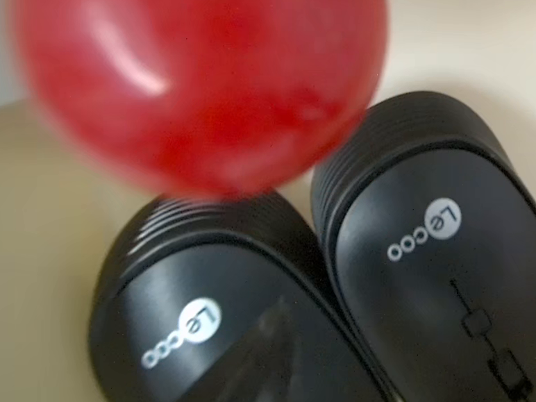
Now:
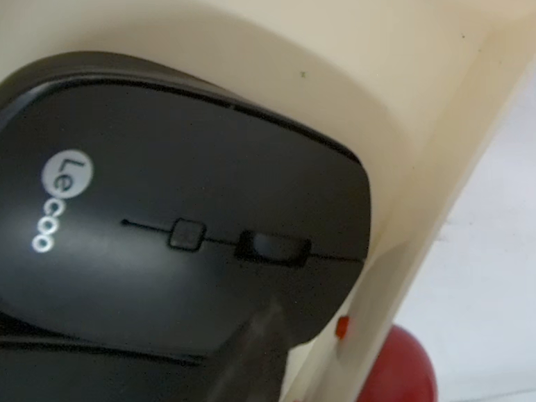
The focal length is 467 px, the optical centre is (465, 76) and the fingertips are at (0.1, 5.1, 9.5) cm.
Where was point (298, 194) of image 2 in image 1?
out of view
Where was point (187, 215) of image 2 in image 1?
[487, 309]
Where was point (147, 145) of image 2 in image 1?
[490, 239]
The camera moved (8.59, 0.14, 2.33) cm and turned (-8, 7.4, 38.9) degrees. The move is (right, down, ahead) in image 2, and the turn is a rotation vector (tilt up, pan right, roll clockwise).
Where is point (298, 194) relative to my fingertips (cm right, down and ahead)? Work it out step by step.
Same point in image 1: out of view, so can't triangulate
Depth by eye ≈ 12.1 cm
Right of the camera ≈ -4.3 cm
Down from the camera ≈ 2.9 cm
Offset = (right, down, depth) - fingertips = (-4.3, 2.9, 12.1) - (0.1, 5.1, 9.5) = (-4.4, -2.2, 2.6) cm
Is that point where the fingertips would close? no
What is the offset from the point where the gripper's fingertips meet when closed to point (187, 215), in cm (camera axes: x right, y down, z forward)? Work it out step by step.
Same point in image 1: (487, 309)
Lens distortion: small
Corrected for the turn = (487, 309) rotated by (8, -7.4, -38.9) degrees = (543, 193)
Parallax in x = 543 - 187 = 356 px
Pixels from centre = 543 - 465 = 78 px
Depth = (focal length × move right - pixels from centre × move ahead) / parallax = (467 × 8.59 - 78 × 2.33) / 356 = (4011.53 - 181.74) / 356 = 3829.79 / 356 = 10.8 cm
Right of the camera ≈ -6.4 cm
Down from the camera ≈ 3.0 cm
Offset = (right, down, depth) - fingertips = (-6.4, 3.0, 10.8) - (0.1, 5.1, 9.5) = (-6.5, -2.1, 1.3) cm
Is that point where the fingertips would close? no
